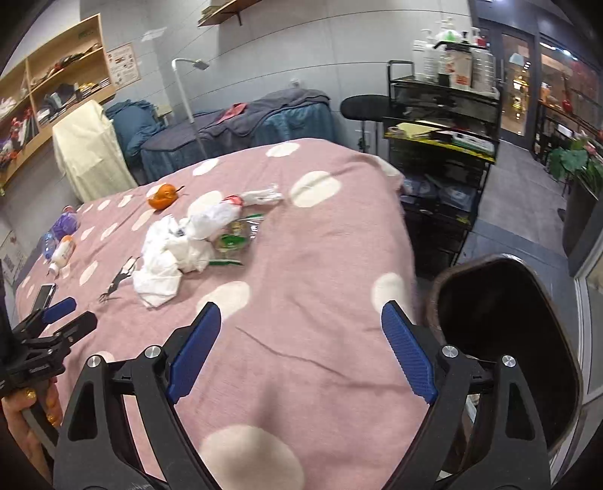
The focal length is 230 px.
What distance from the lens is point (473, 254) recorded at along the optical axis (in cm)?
101.8

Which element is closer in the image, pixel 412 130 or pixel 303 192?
pixel 303 192

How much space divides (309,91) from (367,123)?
0.357 meters

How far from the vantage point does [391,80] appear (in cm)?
52.4

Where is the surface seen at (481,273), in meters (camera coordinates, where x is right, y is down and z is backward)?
(0.248, 0.042, -0.249)

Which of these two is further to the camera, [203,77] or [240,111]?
[203,77]

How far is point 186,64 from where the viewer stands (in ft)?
5.172

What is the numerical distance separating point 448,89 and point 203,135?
0.928m

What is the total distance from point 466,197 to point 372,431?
0.741 metres

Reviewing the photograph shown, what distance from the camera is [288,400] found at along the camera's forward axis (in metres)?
0.126

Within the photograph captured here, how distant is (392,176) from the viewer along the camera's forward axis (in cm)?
39.7

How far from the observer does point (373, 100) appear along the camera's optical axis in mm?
866

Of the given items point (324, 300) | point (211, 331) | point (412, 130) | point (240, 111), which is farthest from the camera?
point (240, 111)

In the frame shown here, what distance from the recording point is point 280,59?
3.697 feet

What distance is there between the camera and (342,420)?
0.364 ft

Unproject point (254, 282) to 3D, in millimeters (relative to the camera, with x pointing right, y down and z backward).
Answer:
(-56, 45, -262)

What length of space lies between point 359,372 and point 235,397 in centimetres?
8.7

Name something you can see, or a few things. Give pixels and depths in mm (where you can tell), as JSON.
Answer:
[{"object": "green-printed wrapper", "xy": [232, 239], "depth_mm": 307}, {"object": "dark brown bin", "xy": [509, 339]}, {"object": "phone", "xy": [44, 296]}, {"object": "black trolley", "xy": [441, 151]}, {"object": "white plastic bag", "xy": [213, 217], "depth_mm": 259}]
